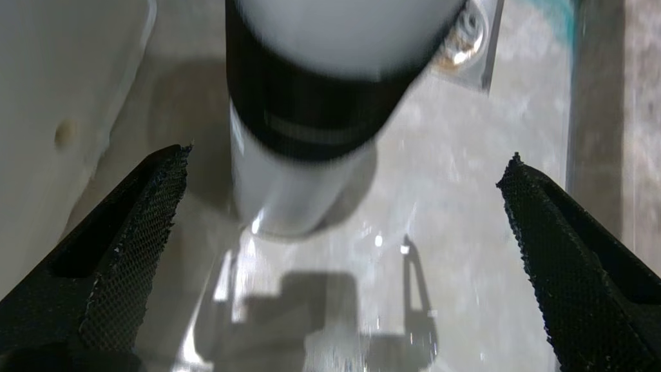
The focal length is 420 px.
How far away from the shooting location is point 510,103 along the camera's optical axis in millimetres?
276

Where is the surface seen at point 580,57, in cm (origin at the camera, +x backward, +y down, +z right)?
(-29.8, -9.0, 17.4)

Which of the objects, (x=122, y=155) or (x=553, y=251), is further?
(x=122, y=155)

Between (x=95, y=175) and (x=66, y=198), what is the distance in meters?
0.019

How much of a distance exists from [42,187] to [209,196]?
0.282 ft

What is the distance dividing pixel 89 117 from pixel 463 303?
0.235m

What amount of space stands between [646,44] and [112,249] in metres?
0.319

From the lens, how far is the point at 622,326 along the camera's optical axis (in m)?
0.076

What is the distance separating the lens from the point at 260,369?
0.676ft

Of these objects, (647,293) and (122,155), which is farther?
(122,155)

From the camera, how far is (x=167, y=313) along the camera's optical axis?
204mm

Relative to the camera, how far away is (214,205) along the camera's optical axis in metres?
0.222

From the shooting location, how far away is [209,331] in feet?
0.675

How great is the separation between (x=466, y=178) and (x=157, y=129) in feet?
0.605

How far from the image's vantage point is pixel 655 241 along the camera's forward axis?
0.220m

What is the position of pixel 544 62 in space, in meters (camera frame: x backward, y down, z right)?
(-0.290, -0.084, 0.145)

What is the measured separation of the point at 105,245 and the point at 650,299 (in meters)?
0.107

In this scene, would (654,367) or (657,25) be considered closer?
(654,367)

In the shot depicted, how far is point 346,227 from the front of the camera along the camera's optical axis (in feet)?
0.764

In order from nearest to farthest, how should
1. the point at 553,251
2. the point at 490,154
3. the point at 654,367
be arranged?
the point at 654,367, the point at 553,251, the point at 490,154

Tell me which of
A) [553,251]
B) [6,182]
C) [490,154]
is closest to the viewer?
[553,251]

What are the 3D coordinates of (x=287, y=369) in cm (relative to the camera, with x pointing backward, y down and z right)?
(-20.8, 9.3, -2.3)

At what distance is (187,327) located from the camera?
0.204 m
